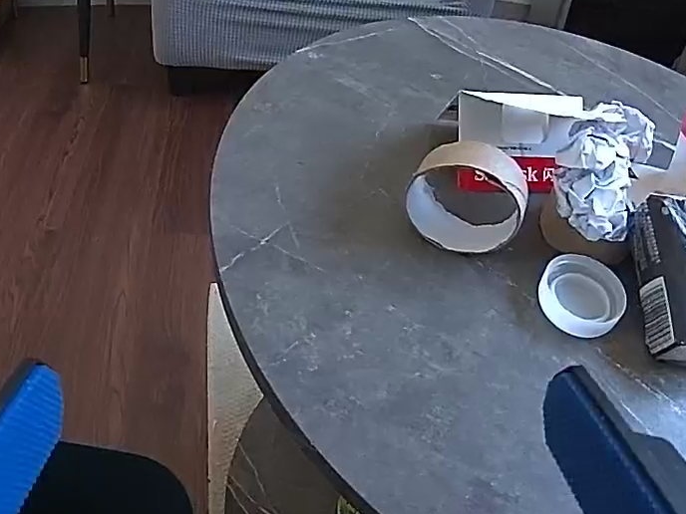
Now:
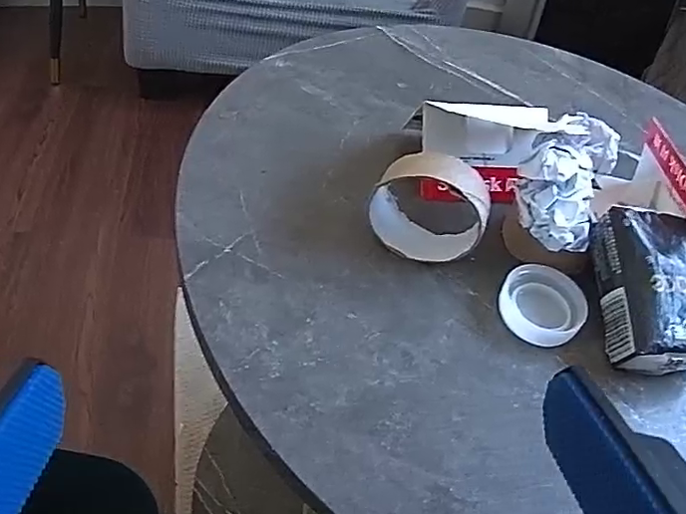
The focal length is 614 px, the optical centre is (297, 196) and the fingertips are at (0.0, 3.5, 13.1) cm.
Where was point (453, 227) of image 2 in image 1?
[491, 218]
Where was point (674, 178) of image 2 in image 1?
out of view
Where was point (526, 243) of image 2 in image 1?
[565, 233]
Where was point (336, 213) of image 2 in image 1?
[374, 205]
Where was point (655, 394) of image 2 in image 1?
out of view
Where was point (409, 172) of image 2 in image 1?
[446, 162]
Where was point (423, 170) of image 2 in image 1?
[460, 160]
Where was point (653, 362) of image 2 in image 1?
out of view
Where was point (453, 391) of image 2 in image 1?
[494, 385]
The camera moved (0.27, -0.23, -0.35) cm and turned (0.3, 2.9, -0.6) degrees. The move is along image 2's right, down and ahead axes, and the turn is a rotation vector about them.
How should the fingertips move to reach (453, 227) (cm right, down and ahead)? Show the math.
Match in image 1: (491, 218)
Lens distortion: small
Without the rotation = (491, 218) rotated by (-0.3, -2.9, 0.6) degrees = (457, 223)
Disparity in x = 457 - 453 = 4 px, too small to triangulate
Depth ≈ 29.4 cm
Right of the camera ≈ 7.7 cm
Down from the camera ≈ 1.6 cm
Offset = (right, down, depth) - fingertips = (7.7, 1.6, 29.4) - (0.0, 3.5, 13.1) = (7.7, -1.9, 16.3) cm
Is that point where the fingertips would close? no
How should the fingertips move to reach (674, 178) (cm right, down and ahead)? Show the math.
Match in image 1: out of view, so can't triangulate
Depth ≈ 27.3 cm
Right of the camera ≈ 19.4 cm
Down from the camera ≈ -0.9 cm
Offset = (right, down, depth) - fingertips = (19.4, -0.9, 27.3) - (0.0, 3.5, 13.1) = (19.4, -4.4, 14.2) cm
Is that point where the fingertips would close? no
